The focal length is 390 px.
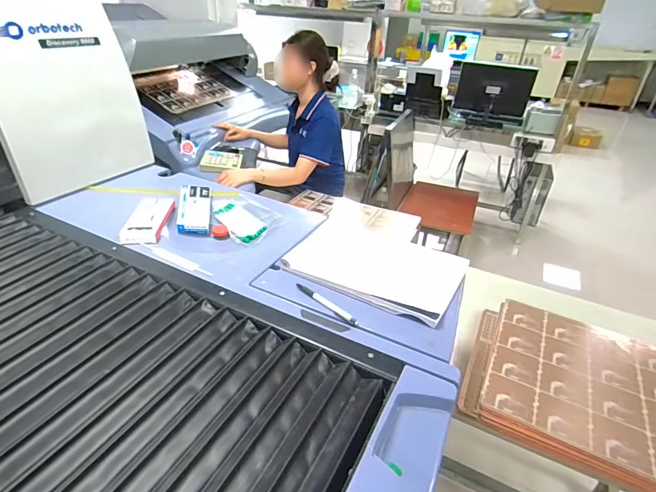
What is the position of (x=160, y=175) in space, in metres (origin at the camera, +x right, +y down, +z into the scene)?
(-0.475, -0.200, 1.105)

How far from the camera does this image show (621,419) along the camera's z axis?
674mm

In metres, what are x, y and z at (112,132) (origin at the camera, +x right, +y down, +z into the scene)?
(-0.588, -0.311, 1.064)

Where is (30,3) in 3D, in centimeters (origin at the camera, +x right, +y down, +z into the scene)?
(-65.6, -53.4, 86.1)

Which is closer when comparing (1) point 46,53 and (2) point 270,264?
(2) point 270,264

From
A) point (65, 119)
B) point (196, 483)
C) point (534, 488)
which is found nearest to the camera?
point (196, 483)

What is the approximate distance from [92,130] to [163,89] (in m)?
1.030

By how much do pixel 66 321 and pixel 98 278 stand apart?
0.109m

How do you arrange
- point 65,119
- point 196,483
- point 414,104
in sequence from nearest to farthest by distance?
1. point 196,483
2. point 65,119
3. point 414,104

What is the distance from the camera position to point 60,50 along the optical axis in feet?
2.980

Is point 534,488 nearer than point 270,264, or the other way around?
point 270,264

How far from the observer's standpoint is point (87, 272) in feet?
2.339

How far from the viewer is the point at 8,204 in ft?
2.915

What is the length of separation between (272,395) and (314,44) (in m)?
1.445

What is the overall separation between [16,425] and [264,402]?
0.295 m

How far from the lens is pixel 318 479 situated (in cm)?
43.7

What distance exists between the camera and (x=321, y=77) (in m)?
1.653

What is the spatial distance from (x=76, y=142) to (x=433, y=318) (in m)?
0.978

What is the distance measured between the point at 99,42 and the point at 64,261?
595mm

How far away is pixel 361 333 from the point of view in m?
0.614

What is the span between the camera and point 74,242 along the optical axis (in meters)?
0.787

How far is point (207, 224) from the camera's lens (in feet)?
2.930

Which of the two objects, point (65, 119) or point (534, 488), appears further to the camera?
point (534, 488)
